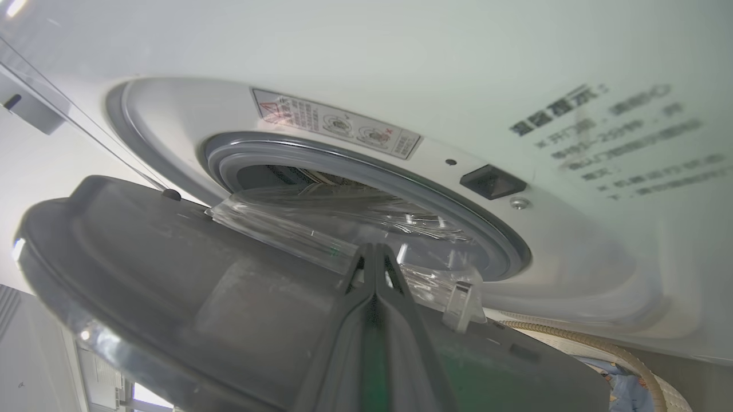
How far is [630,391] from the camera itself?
0.339 m

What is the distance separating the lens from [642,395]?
0.331 m

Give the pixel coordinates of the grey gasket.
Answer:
(366, 166)
